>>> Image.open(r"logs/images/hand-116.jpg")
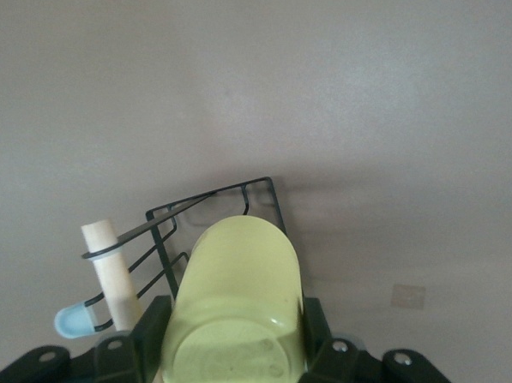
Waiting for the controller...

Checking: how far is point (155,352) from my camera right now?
13.1 cm
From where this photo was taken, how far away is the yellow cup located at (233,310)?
12.6 cm
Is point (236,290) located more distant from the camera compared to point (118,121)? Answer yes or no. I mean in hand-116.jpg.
no
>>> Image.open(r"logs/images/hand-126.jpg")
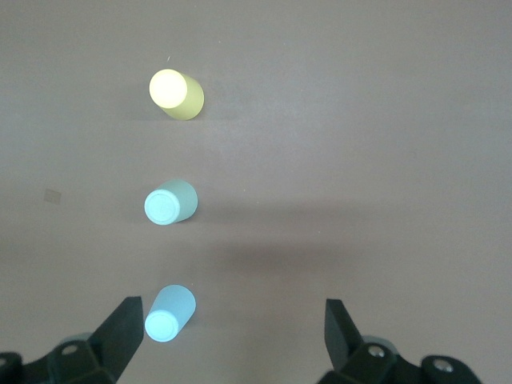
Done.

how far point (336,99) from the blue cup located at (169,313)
45.2 cm
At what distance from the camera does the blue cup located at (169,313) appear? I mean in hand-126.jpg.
49.7 cm
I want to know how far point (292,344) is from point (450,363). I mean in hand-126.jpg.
55.5 cm
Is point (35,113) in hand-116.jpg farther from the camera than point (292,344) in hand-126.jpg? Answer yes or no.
no
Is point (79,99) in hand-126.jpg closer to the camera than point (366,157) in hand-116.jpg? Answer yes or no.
no
